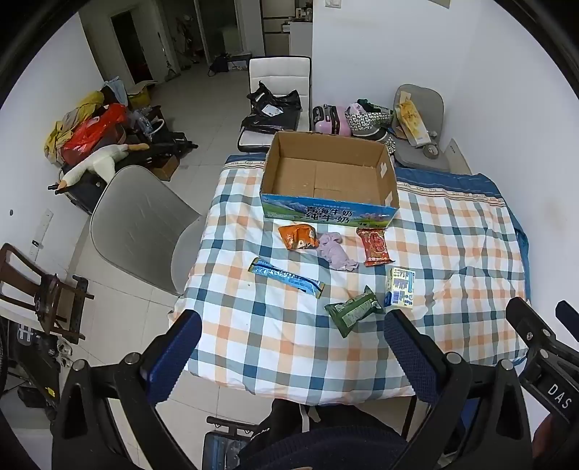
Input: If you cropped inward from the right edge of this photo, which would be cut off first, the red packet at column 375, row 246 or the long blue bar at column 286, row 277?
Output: the red packet
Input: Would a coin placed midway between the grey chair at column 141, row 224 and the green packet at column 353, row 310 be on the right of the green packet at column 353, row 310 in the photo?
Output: no
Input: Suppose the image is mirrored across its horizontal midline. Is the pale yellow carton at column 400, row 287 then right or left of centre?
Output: right
